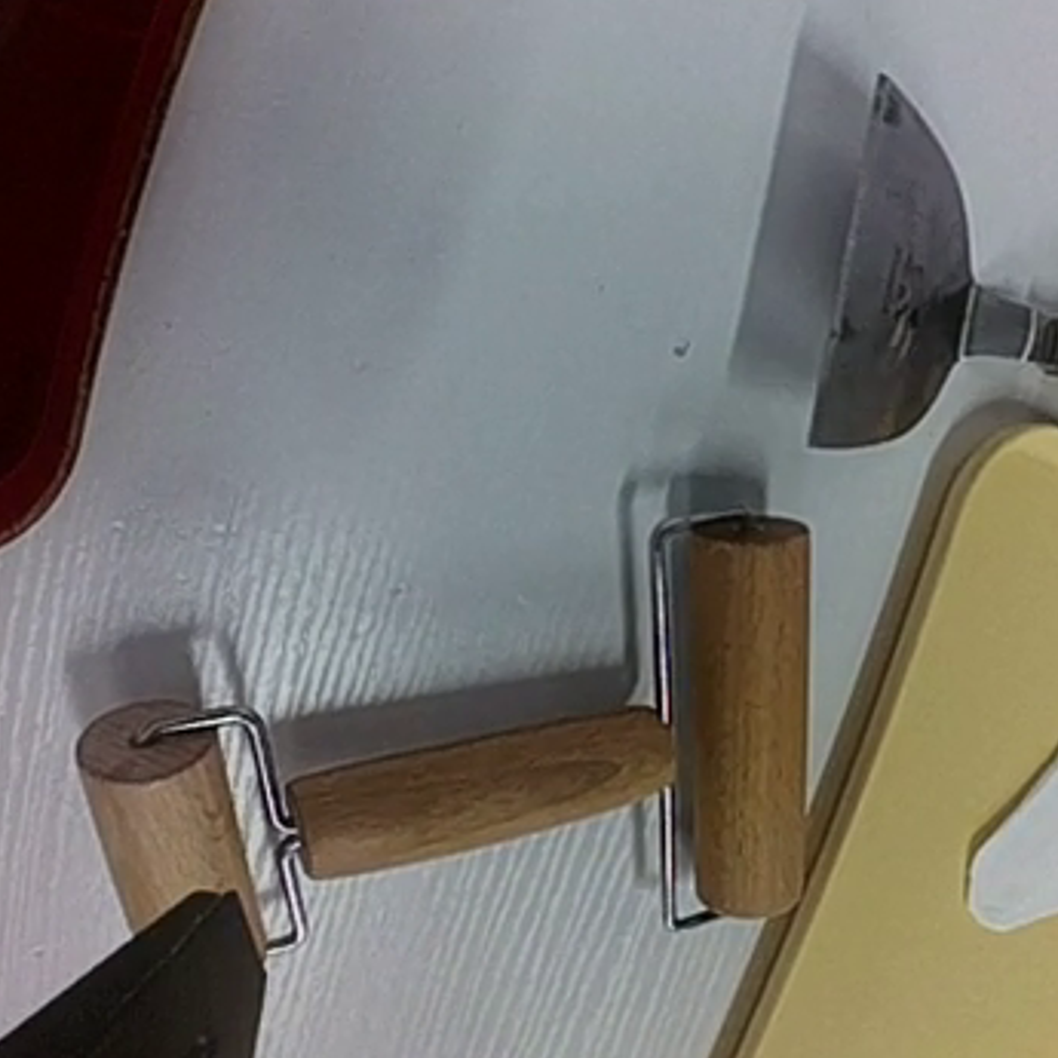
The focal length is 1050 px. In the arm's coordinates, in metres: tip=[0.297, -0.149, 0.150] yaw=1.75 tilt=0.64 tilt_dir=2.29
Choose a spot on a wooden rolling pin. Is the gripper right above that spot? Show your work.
Wooden rolling pin: at (378, 814)
Going straight down, the gripper lands at: (329, 584)
Error right in the picture ≈ 0.000 m
Error up in the picture ≈ -0.045 m
Picture right, in the arm's axes = (cos(yaw), sin(yaw)) = (cos(1.75), sin(1.75)) = (-0.178, 0.984)
Picture up, in the arm's axes = (-sin(yaw), cos(yaw)) = (-0.984, -0.178)
Move = error right * picture right + error up * picture up = 0.000 * (-0.178, 0.984) + (-0.045) * (-0.984, -0.178) = (0.044, 0.008) m
Target = tip + move = (0.297, -0.149) + (0.044, 0.008) = (0.341, -0.141) m
Length of the move = sqrt(0.044^2 + 0.008^2) = 0.045 m
Lined up (within 0.02 m)? 0.045 >= 0.02, so no
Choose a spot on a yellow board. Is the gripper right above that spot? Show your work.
Yellow board: at (915, 1041)
Going straight down, the gripper lands at: (329, 584)
Error right in the picture ≈ 0.184 m
Error up in the picture ≈ -0.205 m
Picture right, in the arm's axes = (cos(yaw), sin(yaw)) = (cos(1.75), sin(1.75)) = (-0.178, 0.984)
Picture up, in the arm's axes = (-sin(yaw), cos(yaw)) = (-0.984, -0.178)
Move = error right * picture right + error up * picture up = 0.184 * (-0.178, 0.984) + (-0.205) * (-0.984, -0.178) = (0.169, 0.218) m
Target = tip + move = (0.297, -0.149) + (0.169, 0.218) = (0.466, 0.069) m
Length of the move = sqrt(0.169^2 + 0.218^2) = 0.276 m
Lined up (within 0.02 m)? 0.276 >= 0.02, so no
